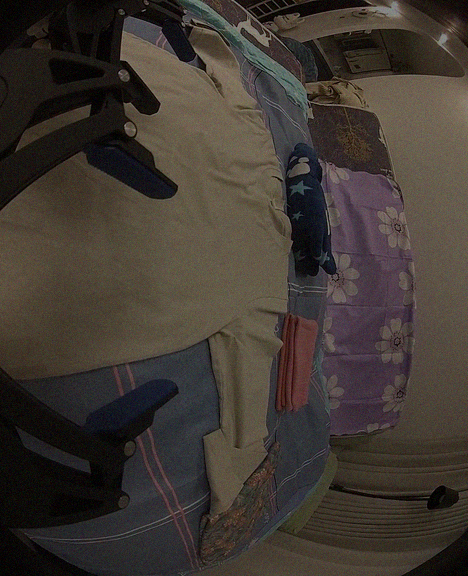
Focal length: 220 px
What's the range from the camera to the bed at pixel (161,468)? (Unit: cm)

18.2 cm

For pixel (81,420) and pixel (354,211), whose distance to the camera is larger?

Pixel (354,211)

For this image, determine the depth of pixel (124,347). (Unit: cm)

17.7 cm

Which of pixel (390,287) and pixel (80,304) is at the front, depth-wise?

Pixel (80,304)

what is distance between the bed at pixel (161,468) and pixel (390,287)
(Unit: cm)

112.7 cm

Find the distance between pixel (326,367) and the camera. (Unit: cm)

94.5 cm

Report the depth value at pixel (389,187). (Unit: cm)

92.6 cm

